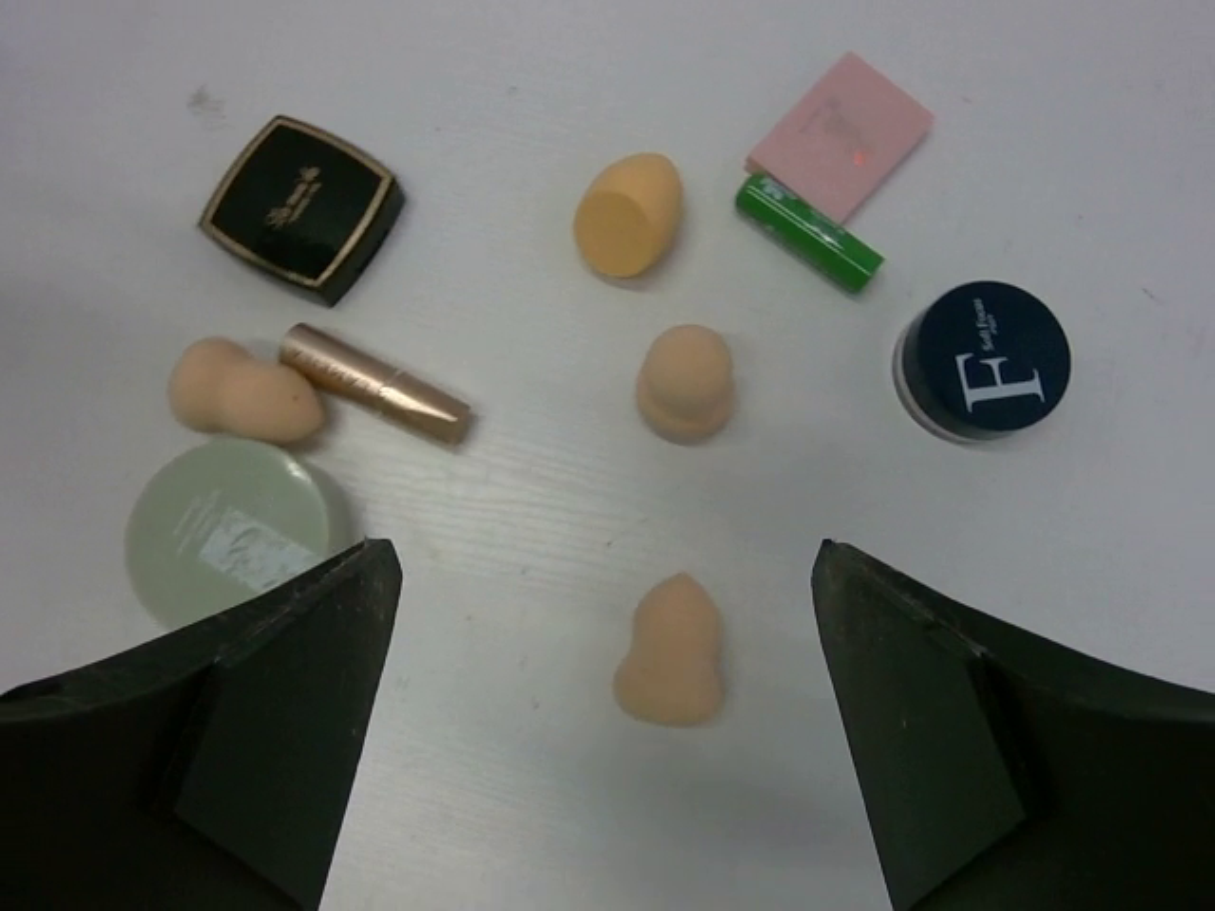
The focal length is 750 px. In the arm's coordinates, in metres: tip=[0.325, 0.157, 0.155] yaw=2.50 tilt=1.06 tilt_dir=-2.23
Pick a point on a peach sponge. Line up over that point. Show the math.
Peach sponge: pixel (671, 651)
Where the gripper would land: (597, 581)
Offset right in the picture: about 0.026 m
Offset up in the picture: about -0.026 m
Picture right, in the arm's axes = (cos(yaw), sin(yaw)) = (cos(2.50), sin(2.50)) = (-0.801, 0.598)
Picture up, in the arm's axes = (-sin(yaw), cos(yaw)) = (-0.598, -0.801)
Move = offset right * picture right + offset up * picture up = 0.026 * (-0.801, 0.598) + (-0.026) * (-0.598, -0.801) = (-0.005, 0.036) m
New position = tip + move = (0.325, 0.157) + (-0.005, 0.036) = (0.320, 0.193) m
Length of the move = sqrt((-0.005)^2 + 0.036^2) = 0.036 m
Lined up before moving (within 0.02 m)? 0.036 >= 0.02, so no
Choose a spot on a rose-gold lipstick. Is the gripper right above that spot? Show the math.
Rose-gold lipstick: pixel (374, 384)
Where the gripper would land: (597, 581)
Offset right in the picture: about -0.088 m
Offset up in the picture: about 0.076 m
Picture right, in the arm's axes = (cos(yaw), sin(yaw)) = (cos(2.50), sin(2.50)) = (-0.801, 0.598)
Picture up, in the arm's axes = (-sin(yaw), cos(yaw)) = (-0.598, -0.801)
Move = offset right * picture right + offset up * picture up = -0.088 * (-0.801, 0.598) + 0.076 * (-0.598, -0.801) = (0.025, -0.113) m
New position = tip + move = (0.325, 0.157) + (0.025, -0.113) = (0.350, 0.044) m
Length of the move = sqrt(0.025^2 + (-0.113)^2) = 0.116 m
Lined up (within 0.02 m)? 0.116 >= 0.02, so no
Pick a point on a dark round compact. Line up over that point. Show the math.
Dark round compact: pixel (982, 359)
Where the gripper would land: (597, 581)
Offset right in the picture: about 0.152 m
Offset up in the picture: about 0.085 m
Picture right, in the arm's axes = (cos(yaw), sin(yaw)) = (cos(2.50), sin(2.50)) = (-0.801, 0.598)
Picture up, in the arm's axes = (-sin(yaw), cos(yaw)) = (-0.598, -0.801)
Move = offset right * picture right + offset up * picture up = 0.152 * (-0.801, 0.598) + 0.085 * (-0.598, -0.801) = (-0.173, 0.023) m
New position = tip + move = (0.325, 0.157) + (-0.173, 0.023) = (0.152, 0.180) m
Length of the move = sqrt((-0.173)^2 + 0.023^2) = 0.175 m
Lined up before moving (within 0.02 m)? 0.175 >= 0.02, so no
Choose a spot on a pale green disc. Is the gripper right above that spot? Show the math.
Pale green disc: pixel (228, 532)
Where the gripper would land: (597, 581)
Offset right in the picture: about -0.136 m
Offset up in the picture: about 0.017 m
Picture right, in the arm's axes = (cos(yaw), sin(yaw)) = (cos(2.50), sin(2.50)) = (-0.801, 0.598)
Picture up, in the arm's axes = (-sin(yaw), cos(yaw)) = (-0.598, -0.801)
Move = offset right * picture right + offset up * picture up = -0.136 * (-0.801, 0.598) + 0.017 * (-0.598, -0.801) = (0.099, -0.095) m
New position = tip + move = (0.325, 0.157) + (0.099, -0.095) = (0.424, 0.062) m
Length of the move = sqrt(0.099^2 + (-0.095)^2) = 0.137 m
Lined up (within 0.02 m)? 0.137 >= 0.02, so no
